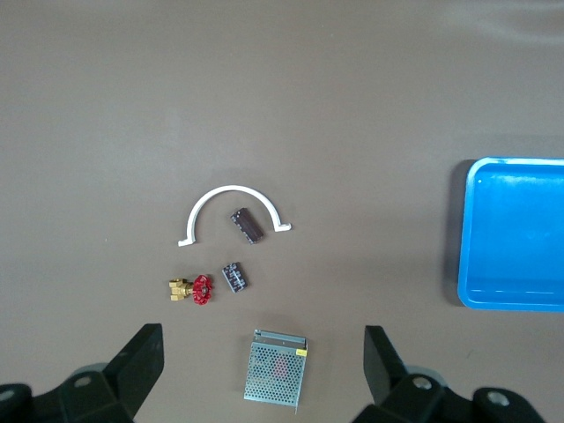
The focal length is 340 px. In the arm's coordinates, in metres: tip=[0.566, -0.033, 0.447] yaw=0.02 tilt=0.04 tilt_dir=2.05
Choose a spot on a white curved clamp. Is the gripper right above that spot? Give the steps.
White curved clamp: at (278, 226)
Spot straight below the gripper: (283, 235)
Gap right in the image ≈ -0.008 m
Gap up in the image ≈ 0.018 m
Image right, in the arm's axes = (cos(yaw), sin(yaw)) = (cos(0.02), sin(0.02)) = (1.000, 0.020)
Image up, in the arm's axes = (-sin(yaw), cos(yaw)) = (-0.020, 1.000)
Move = gap right × image right + gap up × image up = -0.008 × (1.000, 0.020) + 0.018 × (-0.020, 1.000) = (-0.008, 0.018) m
Target = tip + move = (0.566, -0.033) + (-0.008, 0.018) = (0.558, -0.015) m
Length of the move = √((-0.008)² + 0.018²) = 0.01970 m
Lined up (within 0.02 m)? 0.01970 < 0.02, so yes
